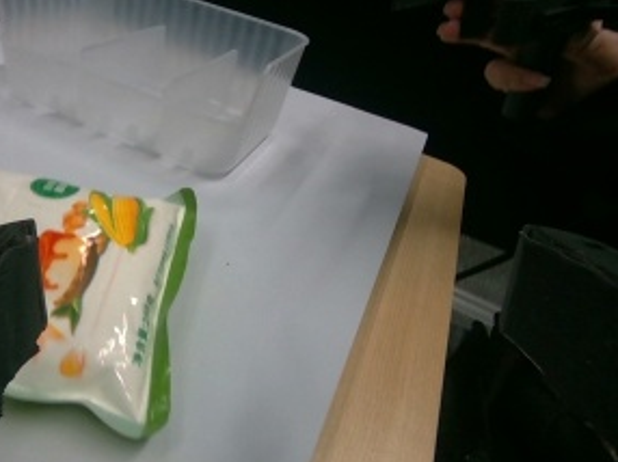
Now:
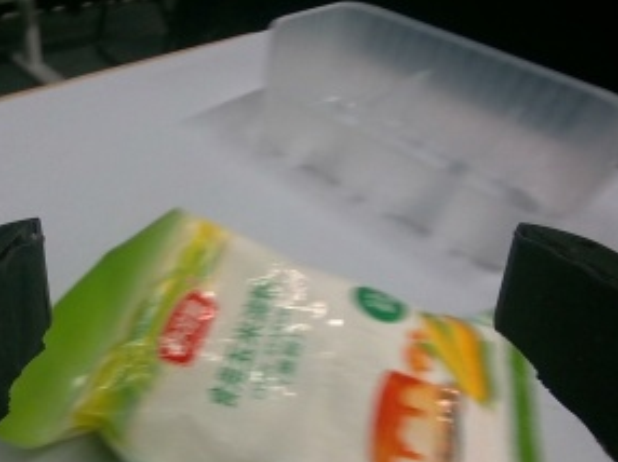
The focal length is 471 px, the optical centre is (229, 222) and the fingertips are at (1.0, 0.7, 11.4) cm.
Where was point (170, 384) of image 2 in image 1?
out of view
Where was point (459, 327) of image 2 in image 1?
[125, 198]
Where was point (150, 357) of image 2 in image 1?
out of view
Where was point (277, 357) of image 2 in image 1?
out of view
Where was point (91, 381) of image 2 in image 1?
out of view
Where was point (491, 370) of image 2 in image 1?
[145, 225]
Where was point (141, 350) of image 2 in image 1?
out of view
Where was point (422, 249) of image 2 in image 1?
[150, 168]
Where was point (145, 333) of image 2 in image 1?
out of view
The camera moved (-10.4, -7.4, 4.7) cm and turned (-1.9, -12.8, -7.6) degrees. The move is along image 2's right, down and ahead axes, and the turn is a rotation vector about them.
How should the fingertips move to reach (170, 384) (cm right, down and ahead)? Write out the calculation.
In image 1: out of view, so can't triangulate
Depth ≈ 18.8 cm
Right of the camera = (x − centre x) × depth / focal length = (170 − 229) × 18.8 / 471 = -2.4 cm
Down from the camera = (y − centre y) × depth / focal length = (384 − 222) × 18.8 / 471 = 6.5 cm
From the fingertips = (right, down, depth) − fingertips = (-2.4, 6.5, 18.8) − (1.0, 0.7, 11.4) = (-3.4, 5.8, 7.4) cm
If I closed now, would that point be between the fingertips? no
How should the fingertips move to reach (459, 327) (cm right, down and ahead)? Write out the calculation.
In image 1: (125, 198)
Lens distortion: small
Corrected for the turn = (125, 198) rotated by (1.9, 12.8, 7.6) degrees = (236, 177)
Shift in x = 236 − 459 = -223 px
Pixels from centre = 236 − 229 = 7 px
Depth = (focal length × move right − pixels from centre × move ahead) / shift = (471 × (-10.4) − 7 × 4.7) / (-223) = (-4898.4 − 32.9) / (-223) = -4931.3 / (-223) = 22.1 cm
Right of the camera = (x − centre x) × depth / focal length = (459 − 229) × 22.1 / 471 = 10.8 cm
Down from the camera = (y − centre y) × depth / focal length = (327 − 222) × 22.1 / 471 = 4.9 cm
From the fingertips = (right, down, depth) − fingertips = (10.8, 4.9, 22.1) − (1.0, 0.7, 11.4) = (9.8, 4.2, 10.7) cm
If I closed now, would that point be between the fingertips? no
